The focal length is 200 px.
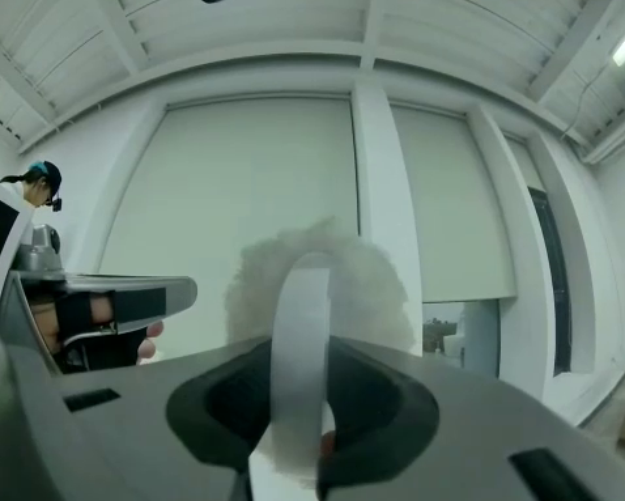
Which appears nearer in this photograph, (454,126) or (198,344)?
(198,344)

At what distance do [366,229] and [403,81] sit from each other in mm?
1228

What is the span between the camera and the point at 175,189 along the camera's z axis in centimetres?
104.2

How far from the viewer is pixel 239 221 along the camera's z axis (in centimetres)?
98.7

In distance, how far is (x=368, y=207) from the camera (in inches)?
35.01

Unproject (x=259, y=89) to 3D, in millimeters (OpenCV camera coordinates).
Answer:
(-412, -1230, 1225)

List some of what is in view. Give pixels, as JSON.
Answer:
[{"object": "fluffy white duster", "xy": [348, 281]}]

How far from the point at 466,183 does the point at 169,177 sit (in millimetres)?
1953

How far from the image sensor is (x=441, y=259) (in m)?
0.936

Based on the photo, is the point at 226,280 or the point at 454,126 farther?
the point at 454,126

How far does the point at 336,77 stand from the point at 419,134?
2.374 ft

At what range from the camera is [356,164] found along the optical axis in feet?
3.612

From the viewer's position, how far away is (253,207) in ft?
3.317

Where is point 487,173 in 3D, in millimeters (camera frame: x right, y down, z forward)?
(1285, -550, 1108)

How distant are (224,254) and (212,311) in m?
0.282

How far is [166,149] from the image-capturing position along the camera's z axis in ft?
3.721

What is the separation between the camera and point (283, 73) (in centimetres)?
110.7
